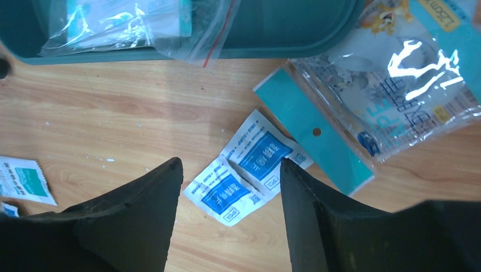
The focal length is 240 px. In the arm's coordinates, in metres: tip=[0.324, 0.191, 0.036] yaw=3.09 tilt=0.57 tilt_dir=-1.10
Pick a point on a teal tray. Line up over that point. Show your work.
Teal tray: pixel (287, 28)
Where the gripper would land: (237, 151)
Error right in the picture: about 0.029 m
Error up in the picture: about 0.076 m
Picture right, in the arm's axes = (cos(yaw), sin(yaw)) = (cos(3.09), sin(3.09)) = (-0.999, 0.052)
Picture up, in the arm's axes = (-sin(yaw), cos(yaw)) = (-0.052, -0.999)
Move = error right * picture right + error up * picture up = 0.029 * (-0.999, 0.052) + 0.076 * (-0.052, -0.999) = (-0.033, -0.074) m
Goal = tip + move = (0.324, 0.191) + (-0.033, -0.074) = (0.291, 0.117) m
Length of the move = sqrt((-0.033)^2 + (-0.074)^2) = 0.081 m
Already lined up (within 0.02 m)? 0.081 >= 0.02, so no
